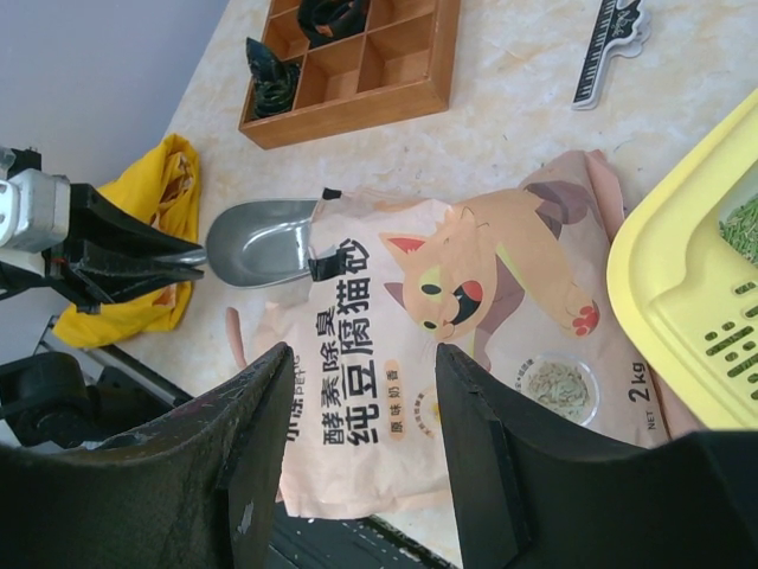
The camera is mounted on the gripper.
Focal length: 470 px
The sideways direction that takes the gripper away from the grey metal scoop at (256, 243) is right.
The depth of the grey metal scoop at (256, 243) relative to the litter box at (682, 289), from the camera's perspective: farther.
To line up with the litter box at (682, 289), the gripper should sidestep right.
